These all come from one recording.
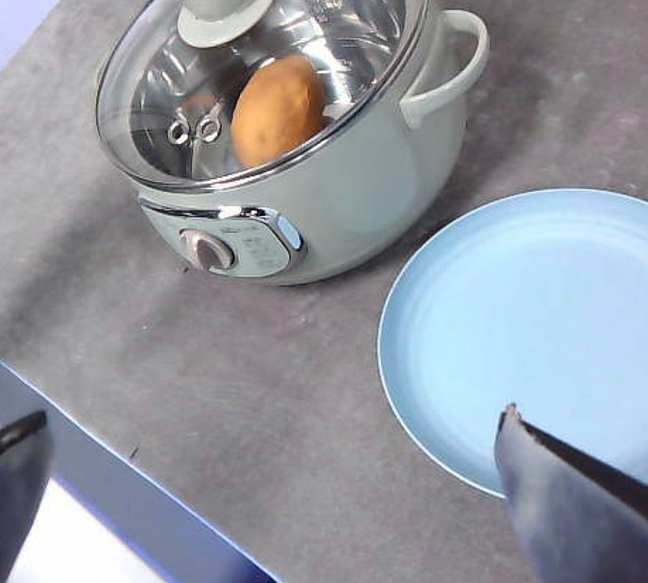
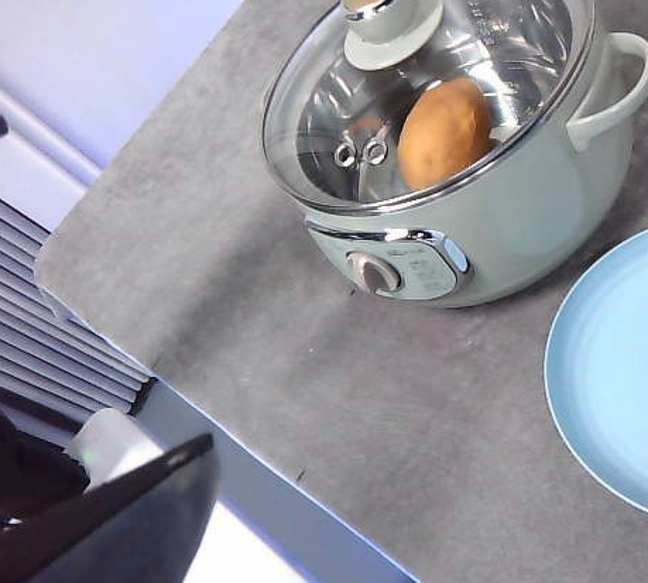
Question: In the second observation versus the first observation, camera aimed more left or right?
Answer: left

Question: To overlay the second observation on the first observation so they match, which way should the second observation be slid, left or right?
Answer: left

